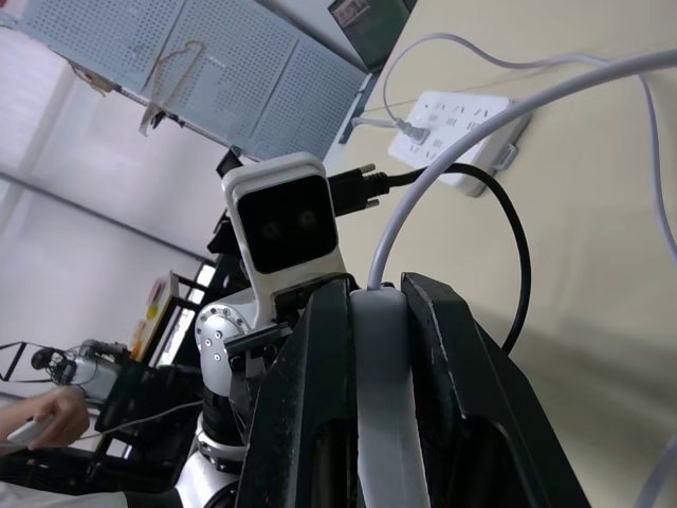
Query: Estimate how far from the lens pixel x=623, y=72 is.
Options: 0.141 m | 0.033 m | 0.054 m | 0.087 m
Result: 0.087 m
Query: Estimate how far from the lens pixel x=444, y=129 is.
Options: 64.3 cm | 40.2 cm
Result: 40.2 cm
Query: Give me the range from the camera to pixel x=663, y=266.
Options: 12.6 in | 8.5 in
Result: 8.5 in
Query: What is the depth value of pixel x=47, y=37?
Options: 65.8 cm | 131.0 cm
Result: 131.0 cm
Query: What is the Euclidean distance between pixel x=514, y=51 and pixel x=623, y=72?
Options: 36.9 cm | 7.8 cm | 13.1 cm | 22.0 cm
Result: 36.9 cm
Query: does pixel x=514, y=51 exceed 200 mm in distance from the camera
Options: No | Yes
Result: Yes
